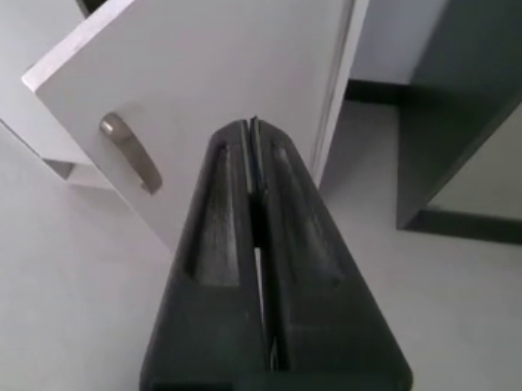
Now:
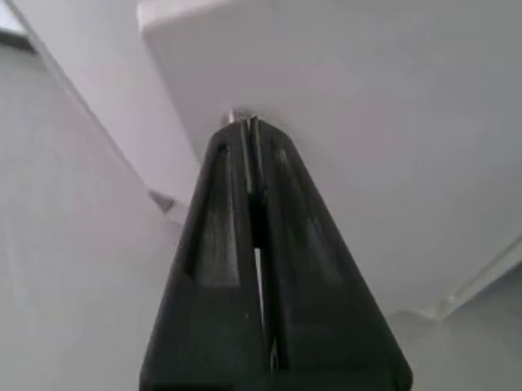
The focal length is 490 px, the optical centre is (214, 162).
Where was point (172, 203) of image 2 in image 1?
[71, 167]
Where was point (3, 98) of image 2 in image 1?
out of view
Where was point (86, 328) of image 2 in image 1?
[12, 296]
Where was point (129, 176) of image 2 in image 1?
[25, 154]
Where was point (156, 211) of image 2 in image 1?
[55, 178]
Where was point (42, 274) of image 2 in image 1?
out of view
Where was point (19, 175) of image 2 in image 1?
out of view
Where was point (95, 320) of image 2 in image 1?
[19, 288]
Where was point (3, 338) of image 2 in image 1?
out of view
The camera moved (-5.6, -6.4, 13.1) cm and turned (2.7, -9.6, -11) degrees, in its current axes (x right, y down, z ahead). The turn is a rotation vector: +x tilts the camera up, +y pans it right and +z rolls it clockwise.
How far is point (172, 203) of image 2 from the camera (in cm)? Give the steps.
In image 1: (71, 167)
Lens distortion: small
Without the rotation = (71, 167) rotated by (-2.7, 9.6, 11) degrees = (156, 171)
Shift in y = 171 - 203 = -32 px
Pixels from centre = 171 - 162 = 9 px
Depth = (focal length * move down - pixels from centre * move ahead) / shift = (490 * (-6.4) - 9 * 13.1) / (-32) = (-3136 - 117.9) / (-32) = -3253.9 / (-32) = 101.7 cm
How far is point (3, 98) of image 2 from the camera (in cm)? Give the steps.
In image 1: out of view, so can't triangulate
Estimated depth ~ 133.3 cm
